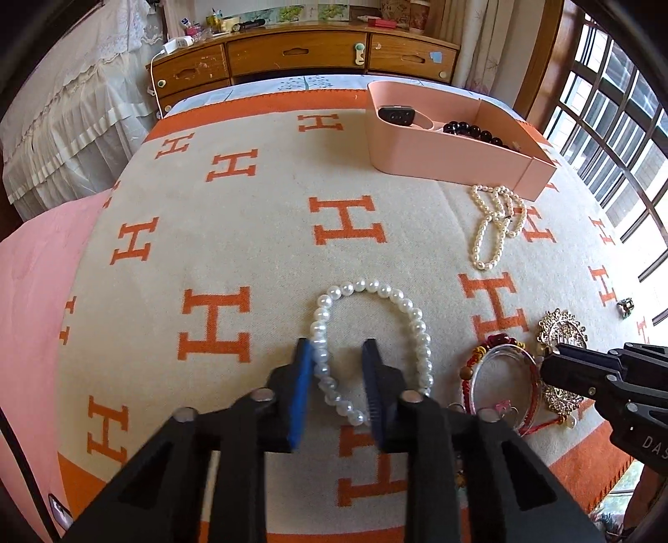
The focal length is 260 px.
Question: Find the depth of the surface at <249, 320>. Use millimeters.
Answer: 135 mm

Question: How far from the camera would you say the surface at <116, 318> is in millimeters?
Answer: 132 mm

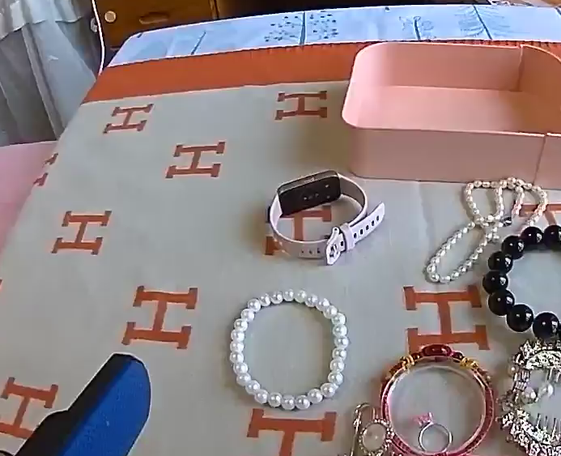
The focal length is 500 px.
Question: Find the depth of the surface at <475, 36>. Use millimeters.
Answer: 487 mm

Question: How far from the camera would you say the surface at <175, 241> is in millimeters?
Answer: 348 mm

